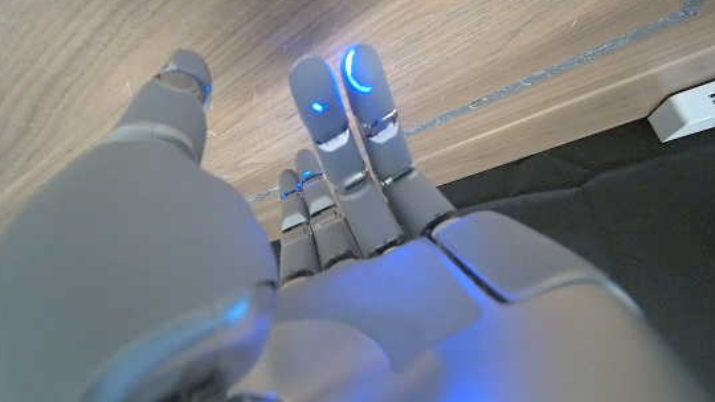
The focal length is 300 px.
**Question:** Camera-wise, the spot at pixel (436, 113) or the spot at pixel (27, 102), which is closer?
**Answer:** the spot at pixel (27, 102)

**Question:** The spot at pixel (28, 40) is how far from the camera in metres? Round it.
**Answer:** 0.17 meters

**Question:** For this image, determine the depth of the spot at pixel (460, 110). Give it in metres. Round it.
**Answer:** 0.36 meters

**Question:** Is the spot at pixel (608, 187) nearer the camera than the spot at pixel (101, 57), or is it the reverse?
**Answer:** the spot at pixel (101, 57)

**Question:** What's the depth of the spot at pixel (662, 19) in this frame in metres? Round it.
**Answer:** 0.29 meters

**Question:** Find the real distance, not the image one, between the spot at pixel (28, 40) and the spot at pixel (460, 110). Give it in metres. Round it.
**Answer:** 0.38 meters

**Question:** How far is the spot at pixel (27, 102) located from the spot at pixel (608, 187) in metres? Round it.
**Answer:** 0.72 meters

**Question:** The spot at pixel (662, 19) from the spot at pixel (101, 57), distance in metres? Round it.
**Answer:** 0.47 meters

